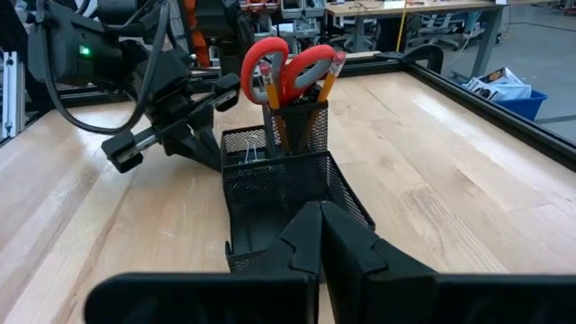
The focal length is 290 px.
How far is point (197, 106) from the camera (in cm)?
34.3
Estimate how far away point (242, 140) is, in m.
0.354
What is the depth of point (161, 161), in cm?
37.5
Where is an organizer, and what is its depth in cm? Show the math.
Location: (271, 185)
Opposite edges: (230, 218), (345, 182)
Span in the image = sqrt((345 - 230)**2 + (218 - 182)**2) = 121 px
Actual span ~ 11.5 cm
Distance from the camera = focal length * actual span / span in the image = 290 * 11.5 / 121 = 27.6 cm
